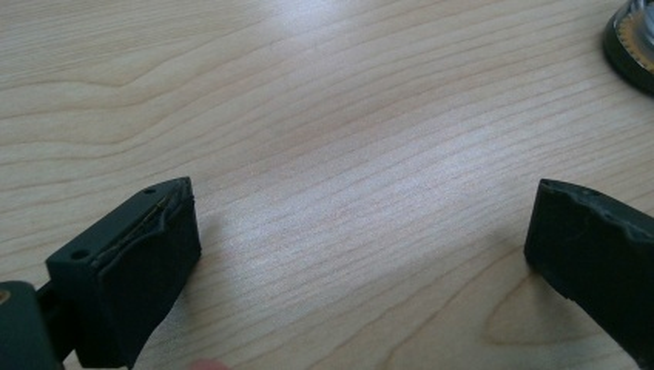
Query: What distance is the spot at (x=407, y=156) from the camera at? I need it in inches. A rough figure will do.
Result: roughly 4 inches
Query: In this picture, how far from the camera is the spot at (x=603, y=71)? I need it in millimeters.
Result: roughly 121 millimeters
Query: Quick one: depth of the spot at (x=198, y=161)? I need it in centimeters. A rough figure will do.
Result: roughly 11 centimeters
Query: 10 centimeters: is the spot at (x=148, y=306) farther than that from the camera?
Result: no
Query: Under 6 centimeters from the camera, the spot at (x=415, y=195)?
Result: no
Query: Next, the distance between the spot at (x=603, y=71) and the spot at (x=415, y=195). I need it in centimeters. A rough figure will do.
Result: roughly 9 centimeters
